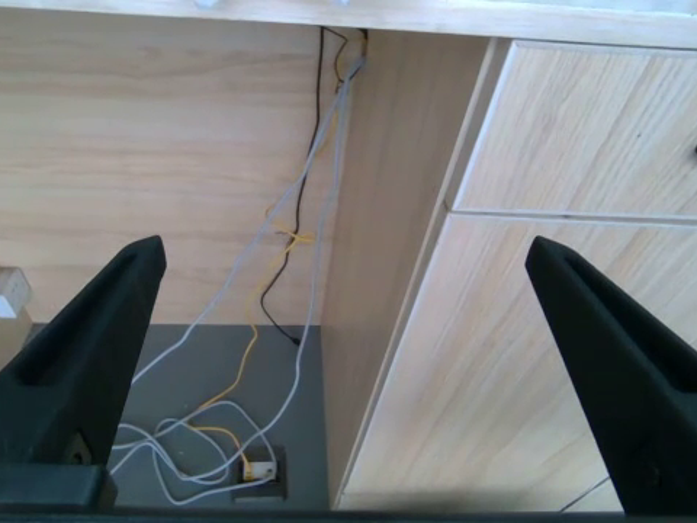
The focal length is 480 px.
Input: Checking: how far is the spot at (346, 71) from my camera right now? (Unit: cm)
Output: 69.2 centimetres
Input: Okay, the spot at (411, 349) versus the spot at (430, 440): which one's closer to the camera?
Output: the spot at (411, 349)
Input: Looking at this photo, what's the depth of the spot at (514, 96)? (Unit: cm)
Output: 30.8 centimetres
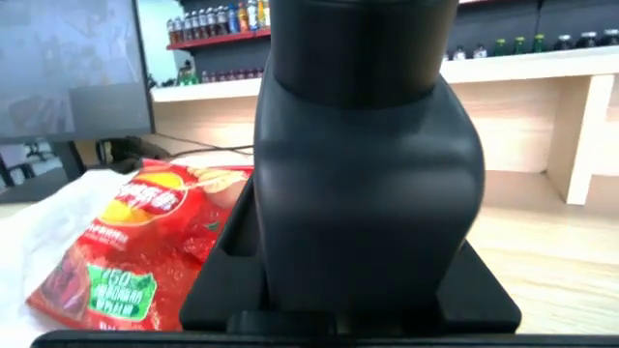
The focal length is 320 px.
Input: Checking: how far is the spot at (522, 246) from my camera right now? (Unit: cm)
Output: 31.8 centimetres
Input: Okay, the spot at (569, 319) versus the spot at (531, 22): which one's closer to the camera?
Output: the spot at (569, 319)
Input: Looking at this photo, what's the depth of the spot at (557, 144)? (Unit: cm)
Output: 40.6 centimetres
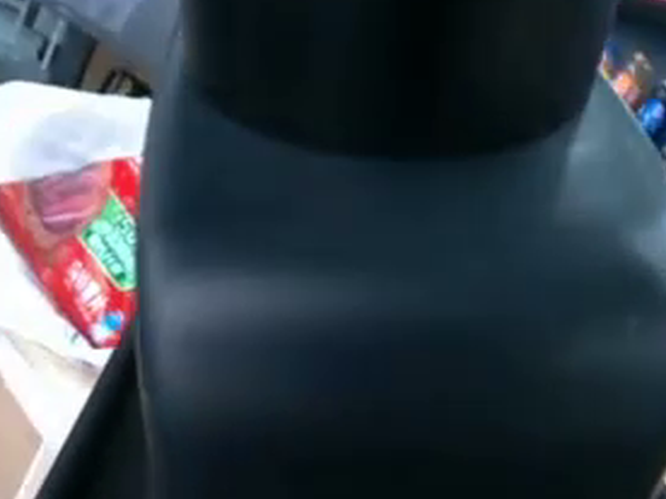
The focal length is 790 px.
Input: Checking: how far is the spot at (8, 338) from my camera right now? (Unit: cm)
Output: 36.7 centimetres
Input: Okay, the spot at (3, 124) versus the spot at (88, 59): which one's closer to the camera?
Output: the spot at (3, 124)
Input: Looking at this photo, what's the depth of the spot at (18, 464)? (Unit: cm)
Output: 111.9 centimetres
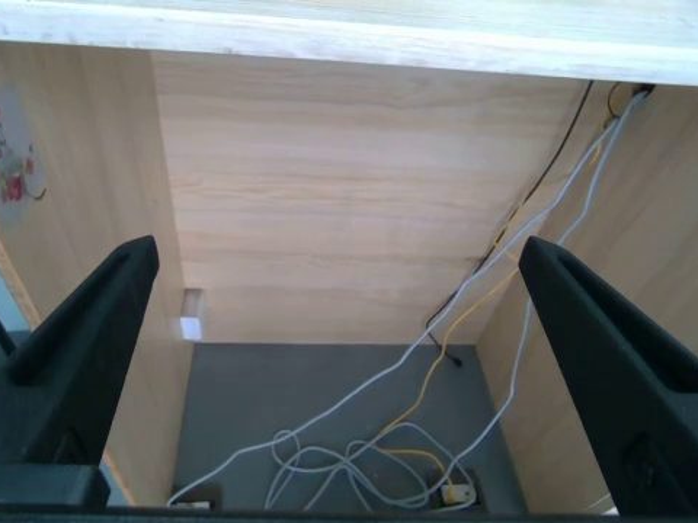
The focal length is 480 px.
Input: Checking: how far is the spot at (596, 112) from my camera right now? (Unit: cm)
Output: 76.5 centimetres
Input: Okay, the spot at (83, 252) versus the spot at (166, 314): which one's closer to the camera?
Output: the spot at (83, 252)
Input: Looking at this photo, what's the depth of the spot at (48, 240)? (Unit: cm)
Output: 35.4 centimetres
